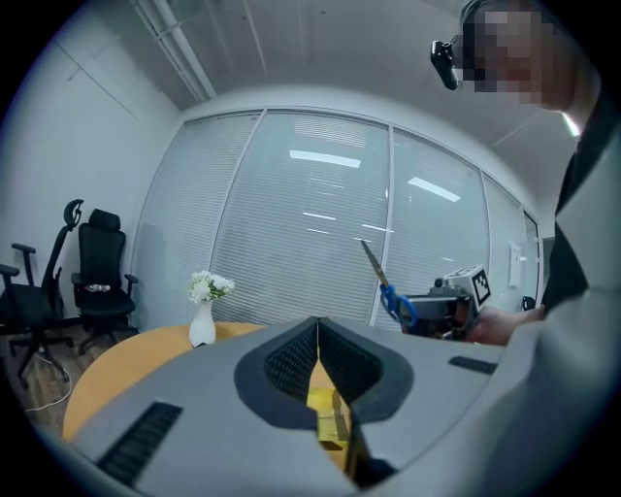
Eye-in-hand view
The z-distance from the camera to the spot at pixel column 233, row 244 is 88.7 cm.
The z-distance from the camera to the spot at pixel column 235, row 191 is 92.7 cm.
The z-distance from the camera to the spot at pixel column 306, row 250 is 86.9 cm.
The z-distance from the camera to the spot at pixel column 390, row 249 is 84.7 cm.
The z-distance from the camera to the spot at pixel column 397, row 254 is 84.2 cm.
